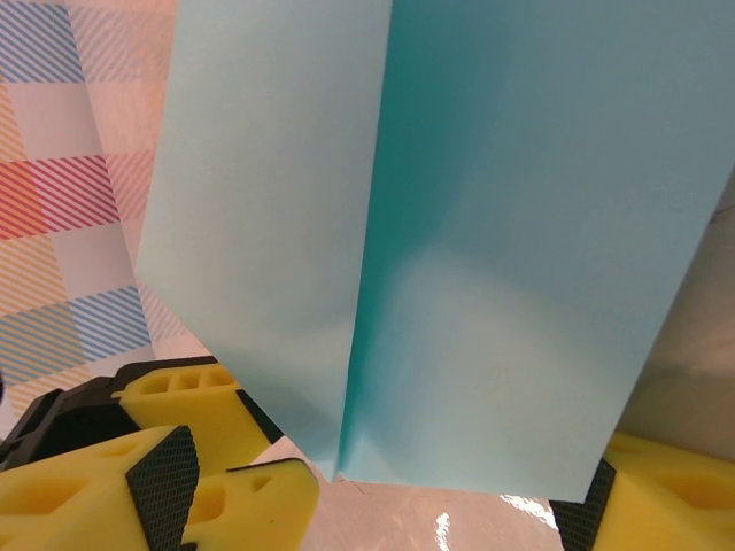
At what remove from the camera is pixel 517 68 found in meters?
0.070

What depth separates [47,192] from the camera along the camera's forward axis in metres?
0.533

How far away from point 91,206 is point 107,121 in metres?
0.145

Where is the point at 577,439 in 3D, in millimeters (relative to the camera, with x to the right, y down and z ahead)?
(36, 27, 74)

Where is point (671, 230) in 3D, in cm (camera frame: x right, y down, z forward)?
(4.4, -0.7, 6.4)

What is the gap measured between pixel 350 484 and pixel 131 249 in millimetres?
440

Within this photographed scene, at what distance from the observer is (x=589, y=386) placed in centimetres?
7.2

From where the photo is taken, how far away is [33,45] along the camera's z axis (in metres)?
0.510

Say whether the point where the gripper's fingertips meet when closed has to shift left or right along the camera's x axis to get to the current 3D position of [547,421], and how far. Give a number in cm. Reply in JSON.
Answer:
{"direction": "right", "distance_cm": 3.0}

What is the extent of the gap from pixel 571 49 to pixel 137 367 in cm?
17.8

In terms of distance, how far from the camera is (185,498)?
0.291 feet

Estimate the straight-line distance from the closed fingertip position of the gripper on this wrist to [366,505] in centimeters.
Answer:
11.0

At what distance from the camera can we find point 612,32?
64 millimetres

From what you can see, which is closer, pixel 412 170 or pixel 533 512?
pixel 412 170

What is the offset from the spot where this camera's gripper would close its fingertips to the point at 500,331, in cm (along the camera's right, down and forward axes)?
(2.2, -2.6, -1.5)

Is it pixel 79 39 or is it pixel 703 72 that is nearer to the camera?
pixel 703 72

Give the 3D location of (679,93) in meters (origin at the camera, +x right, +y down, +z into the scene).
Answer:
(0.043, -0.025, 0.061)

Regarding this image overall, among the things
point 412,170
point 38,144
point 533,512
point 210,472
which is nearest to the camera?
point 412,170

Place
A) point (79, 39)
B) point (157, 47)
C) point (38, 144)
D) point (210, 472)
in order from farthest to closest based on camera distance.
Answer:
1. point (38, 144)
2. point (79, 39)
3. point (157, 47)
4. point (210, 472)

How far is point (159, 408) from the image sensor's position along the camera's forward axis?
15.7 cm

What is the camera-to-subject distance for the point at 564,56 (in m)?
0.067

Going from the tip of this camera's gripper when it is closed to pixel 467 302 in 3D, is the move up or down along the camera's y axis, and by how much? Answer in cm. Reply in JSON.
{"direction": "up", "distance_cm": 3.1}

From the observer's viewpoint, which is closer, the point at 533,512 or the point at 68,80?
the point at 533,512

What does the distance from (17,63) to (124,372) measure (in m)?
0.522

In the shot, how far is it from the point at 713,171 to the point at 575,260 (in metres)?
0.021

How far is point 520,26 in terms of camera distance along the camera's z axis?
0.227 ft
